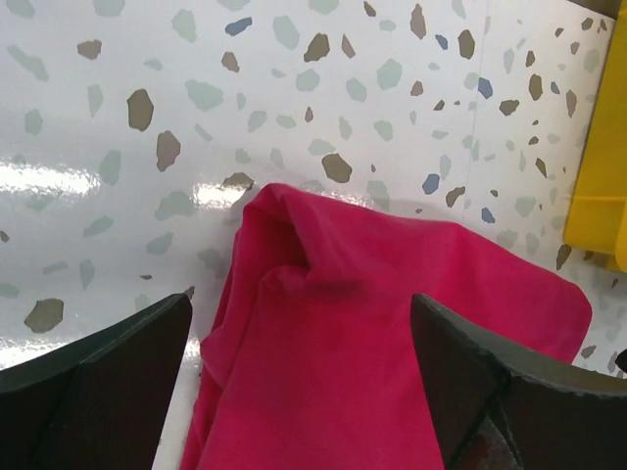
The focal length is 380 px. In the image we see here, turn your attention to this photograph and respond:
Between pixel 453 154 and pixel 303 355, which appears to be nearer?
pixel 303 355

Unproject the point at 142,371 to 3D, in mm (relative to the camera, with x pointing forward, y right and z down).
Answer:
(107, -50, 38)

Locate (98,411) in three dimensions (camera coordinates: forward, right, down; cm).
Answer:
(8.5, -5.0, 3.9)

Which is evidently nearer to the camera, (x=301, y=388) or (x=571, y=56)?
(x=301, y=388)

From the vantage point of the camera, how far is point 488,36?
26.6cm

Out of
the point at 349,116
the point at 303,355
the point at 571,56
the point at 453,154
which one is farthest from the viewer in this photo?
the point at 571,56

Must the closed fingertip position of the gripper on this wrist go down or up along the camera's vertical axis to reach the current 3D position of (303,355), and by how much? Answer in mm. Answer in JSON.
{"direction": "down", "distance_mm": 40}

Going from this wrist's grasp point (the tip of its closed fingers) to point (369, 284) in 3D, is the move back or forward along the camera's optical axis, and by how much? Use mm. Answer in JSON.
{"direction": "forward", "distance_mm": 59}

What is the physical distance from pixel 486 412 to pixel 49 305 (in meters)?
0.20

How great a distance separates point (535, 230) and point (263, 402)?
24.4cm

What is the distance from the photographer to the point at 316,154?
229 millimetres

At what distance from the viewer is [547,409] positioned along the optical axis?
0.203 ft

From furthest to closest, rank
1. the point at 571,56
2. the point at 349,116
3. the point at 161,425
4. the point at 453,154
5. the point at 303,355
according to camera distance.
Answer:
the point at 571,56
the point at 453,154
the point at 349,116
the point at 303,355
the point at 161,425

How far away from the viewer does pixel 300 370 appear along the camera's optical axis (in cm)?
20.8

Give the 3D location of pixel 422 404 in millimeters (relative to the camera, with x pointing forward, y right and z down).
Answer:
(246, 67, 108)

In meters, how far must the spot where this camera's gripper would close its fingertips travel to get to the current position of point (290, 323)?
0.06

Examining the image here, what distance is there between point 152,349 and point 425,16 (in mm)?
252

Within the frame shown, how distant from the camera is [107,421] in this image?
0.09 m

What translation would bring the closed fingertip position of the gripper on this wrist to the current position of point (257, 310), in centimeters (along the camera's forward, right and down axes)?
(5.3, -2.5, 1.4)

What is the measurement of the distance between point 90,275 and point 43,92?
0.09 m

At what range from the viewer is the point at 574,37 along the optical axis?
0.30m

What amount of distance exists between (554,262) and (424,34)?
0.21 metres

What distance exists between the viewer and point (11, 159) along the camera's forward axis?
175 mm

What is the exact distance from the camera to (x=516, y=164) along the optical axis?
28.7cm

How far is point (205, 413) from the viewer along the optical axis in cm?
21.2

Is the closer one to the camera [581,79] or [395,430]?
[395,430]
